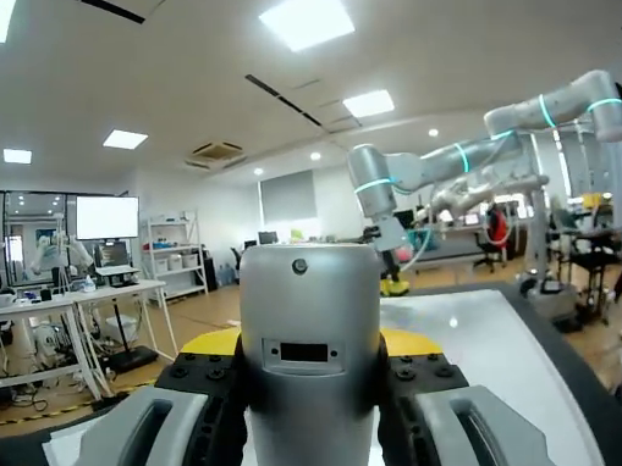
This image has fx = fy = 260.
Q: Say which is nearer to the lens: the point at (368, 59) or the point at (447, 115).
A: the point at (368, 59)
Q: Say which is nearer to the lens: the point at (197, 75) or the point at (120, 120).
A: the point at (197, 75)
Q: Say which is nearer to the lens: the point at (132, 369) or the point at (120, 132).
A: the point at (132, 369)
Q: Report the depth value at the point at (218, 95). (in m)
A: 2.50 m
